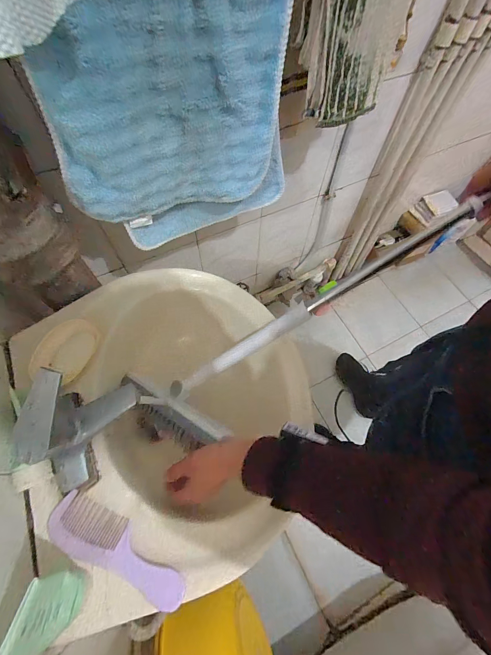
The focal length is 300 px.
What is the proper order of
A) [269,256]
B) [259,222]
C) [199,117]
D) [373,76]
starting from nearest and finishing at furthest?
1. [199,117]
2. [373,76]
3. [259,222]
4. [269,256]

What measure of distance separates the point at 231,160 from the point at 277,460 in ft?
1.47

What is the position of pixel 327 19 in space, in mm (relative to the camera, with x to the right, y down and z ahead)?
(103, -394, 332)

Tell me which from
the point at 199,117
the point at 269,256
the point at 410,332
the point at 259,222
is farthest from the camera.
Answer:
the point at 410,332

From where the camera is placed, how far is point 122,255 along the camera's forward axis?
0.74 m

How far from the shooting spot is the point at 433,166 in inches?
39.13

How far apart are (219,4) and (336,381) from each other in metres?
1.15

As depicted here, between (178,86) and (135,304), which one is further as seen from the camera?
(135,304)

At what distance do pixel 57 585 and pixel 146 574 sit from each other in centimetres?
10.1

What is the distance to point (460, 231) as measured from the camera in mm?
1313

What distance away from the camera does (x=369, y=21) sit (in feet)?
1.17

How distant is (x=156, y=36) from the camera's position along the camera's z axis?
0.28 metres

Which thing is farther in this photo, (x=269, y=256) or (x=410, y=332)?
(x=410, y=332)

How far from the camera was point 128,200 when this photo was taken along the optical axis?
43.2cm

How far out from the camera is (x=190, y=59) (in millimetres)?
310

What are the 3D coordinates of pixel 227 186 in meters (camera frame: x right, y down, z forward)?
(-0.032, -0.250, 0.493)

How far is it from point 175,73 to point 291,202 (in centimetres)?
55.2

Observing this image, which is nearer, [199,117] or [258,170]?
[199,117]

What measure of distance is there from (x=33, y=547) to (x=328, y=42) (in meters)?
0.74

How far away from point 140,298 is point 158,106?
0.32 metres

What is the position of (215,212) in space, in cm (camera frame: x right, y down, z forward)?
(-6.2, -23.8, 57.9)

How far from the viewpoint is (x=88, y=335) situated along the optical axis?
0.52 meters

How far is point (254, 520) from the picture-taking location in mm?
437
